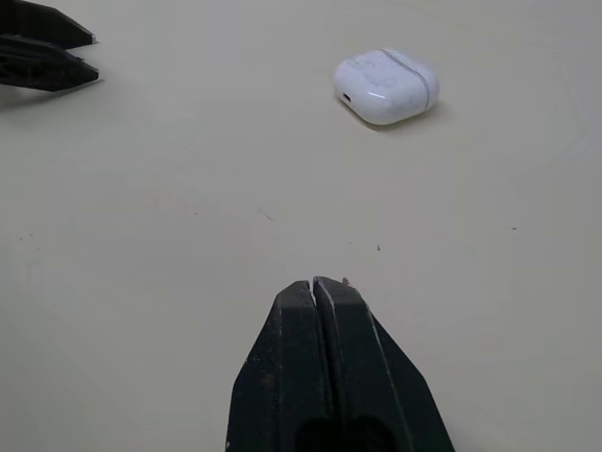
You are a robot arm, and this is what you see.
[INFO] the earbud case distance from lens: 8.3 inches.
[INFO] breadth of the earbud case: 2.0 inches.
